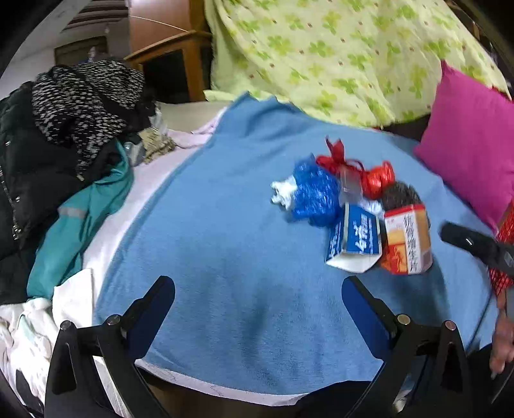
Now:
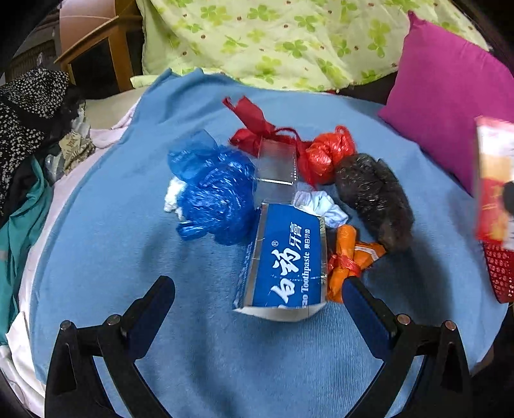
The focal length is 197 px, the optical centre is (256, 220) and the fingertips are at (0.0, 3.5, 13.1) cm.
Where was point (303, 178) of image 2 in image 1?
[364, 194]
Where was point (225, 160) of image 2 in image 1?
[322, 174]
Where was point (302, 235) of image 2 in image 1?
[368, 221]
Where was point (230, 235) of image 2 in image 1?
[324, 219]
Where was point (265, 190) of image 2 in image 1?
[344, 196]
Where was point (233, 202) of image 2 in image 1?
[332, 199]
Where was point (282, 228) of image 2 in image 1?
[357, 216]
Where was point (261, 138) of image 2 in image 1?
[339, 164]
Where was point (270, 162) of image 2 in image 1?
[343, 181]
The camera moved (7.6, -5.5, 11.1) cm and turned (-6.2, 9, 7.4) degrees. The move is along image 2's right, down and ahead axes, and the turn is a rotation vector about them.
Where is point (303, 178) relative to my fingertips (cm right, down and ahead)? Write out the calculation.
Same point in image 1: (364, 194)
Lens distortion: too large to triangulate
Estimated depth ~ 19.6 cm
Right of the camera ~ 4.8 cm
Down from the camera ~ -4.3 cm
Offset = (right, down, depth) - fingertips = (4.8, -4.3, 19.6) - (0.0, 3.5, 13.1) = (4.8, -7.8, 6.5) cm
Between the fingers? no
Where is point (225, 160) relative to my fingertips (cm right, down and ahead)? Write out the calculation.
Same point in image 1: (322, 174)
Lens distortion: too large to triangulate
Estimated depth ~ 18.2 cm
Right of the camera ~ -2.9 cm
Down from the camera ~ -5.8 cm
Offset = (right, down, depth) - fingertips = (-2.9, -5.8, 18.2) - (0.0, 3.5, 13.1) = (-2.9, -9.3, 5.1) cm
Between the fingers? no
